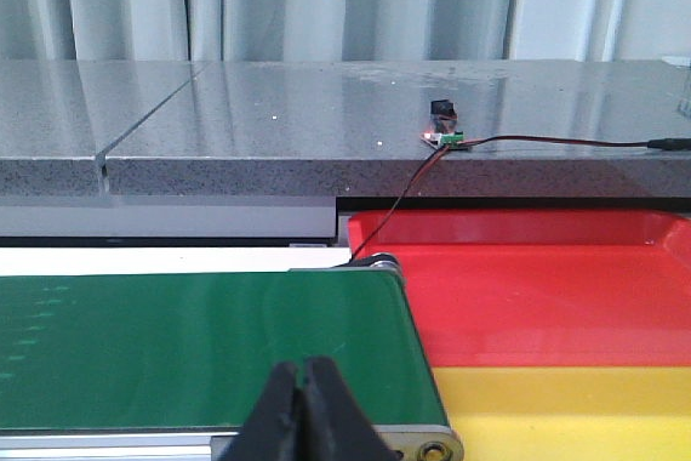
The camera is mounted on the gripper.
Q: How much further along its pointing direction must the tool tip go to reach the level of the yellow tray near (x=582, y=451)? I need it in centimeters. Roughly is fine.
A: 18 cm
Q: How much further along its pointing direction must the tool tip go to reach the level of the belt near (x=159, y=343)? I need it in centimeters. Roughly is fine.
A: 19 cm
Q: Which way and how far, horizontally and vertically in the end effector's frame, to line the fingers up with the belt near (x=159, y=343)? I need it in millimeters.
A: left: 82 mm, down: 98 mm
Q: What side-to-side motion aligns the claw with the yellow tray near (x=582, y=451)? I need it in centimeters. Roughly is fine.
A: right: 16 cm
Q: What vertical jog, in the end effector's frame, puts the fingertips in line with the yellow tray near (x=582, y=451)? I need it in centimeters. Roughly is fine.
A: down: 16 cm
